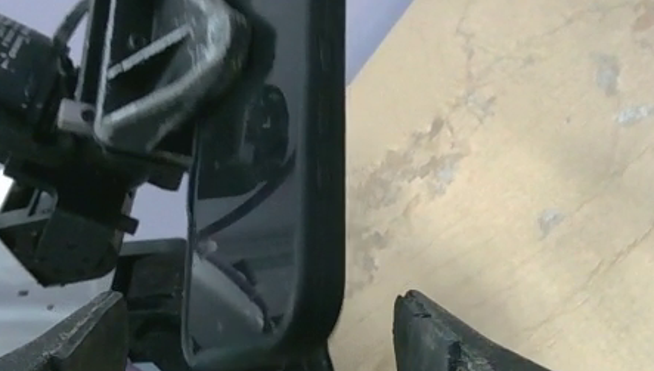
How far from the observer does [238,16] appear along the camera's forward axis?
0.181 m

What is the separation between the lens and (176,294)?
0.423 m

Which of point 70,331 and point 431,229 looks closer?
point 70,331

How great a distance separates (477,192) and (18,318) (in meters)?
0.319

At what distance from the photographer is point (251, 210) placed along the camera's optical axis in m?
0.157

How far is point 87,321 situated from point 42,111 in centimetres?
24.4

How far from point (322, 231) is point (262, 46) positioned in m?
0.064

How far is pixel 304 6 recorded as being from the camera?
5.87 inches

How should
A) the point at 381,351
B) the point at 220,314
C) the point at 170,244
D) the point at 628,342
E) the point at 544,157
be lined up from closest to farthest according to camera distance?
the point at 220,314, the point at 628,342, the point at 544,157, the point at 381,351, the point at 170,244

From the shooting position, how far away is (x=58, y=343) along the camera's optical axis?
0.103 metres

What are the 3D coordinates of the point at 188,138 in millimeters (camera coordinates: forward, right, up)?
(231, -51, 17)

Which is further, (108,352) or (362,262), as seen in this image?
(362,262)

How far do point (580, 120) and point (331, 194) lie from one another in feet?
0.960

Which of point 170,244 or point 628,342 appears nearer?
point 628,342

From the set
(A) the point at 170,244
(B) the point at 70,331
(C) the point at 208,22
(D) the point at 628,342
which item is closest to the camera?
(B) the point at 70,331

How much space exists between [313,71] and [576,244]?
247 mm

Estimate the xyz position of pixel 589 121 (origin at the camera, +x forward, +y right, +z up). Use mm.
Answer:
(379, 147, 35)

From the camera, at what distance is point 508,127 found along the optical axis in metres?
0.435

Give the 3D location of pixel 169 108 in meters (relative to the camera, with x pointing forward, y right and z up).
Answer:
(0.204, -0.051, 0.024)

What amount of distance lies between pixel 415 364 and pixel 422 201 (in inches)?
13.60

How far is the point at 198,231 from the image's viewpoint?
19.0 centimetres

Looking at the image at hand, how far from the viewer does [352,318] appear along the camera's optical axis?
0.470 metres

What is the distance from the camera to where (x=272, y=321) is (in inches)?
5.30
